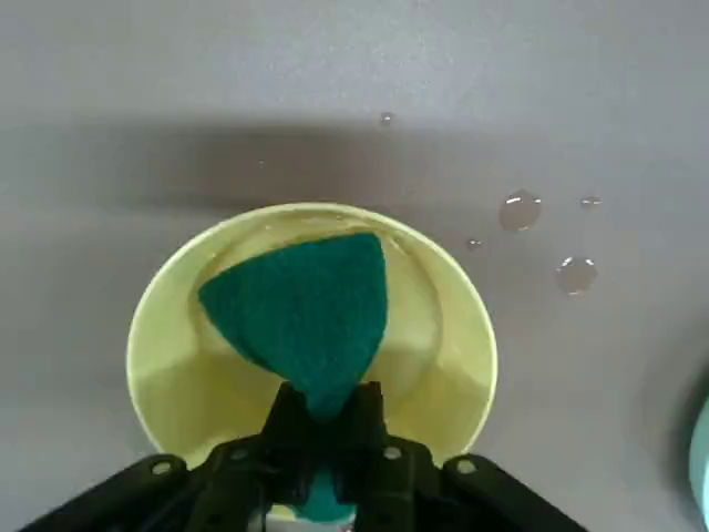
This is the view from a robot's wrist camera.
The estimated depth of the surface at column 143, row 64 from the camera is 147 mm.
Behind the surface at column 349, row 299, at a greater camera distance, sits the surface at column 73, row 247, by 34 mm.
The distance from the camera to the surface at column 278, row 170 is 161 mm.
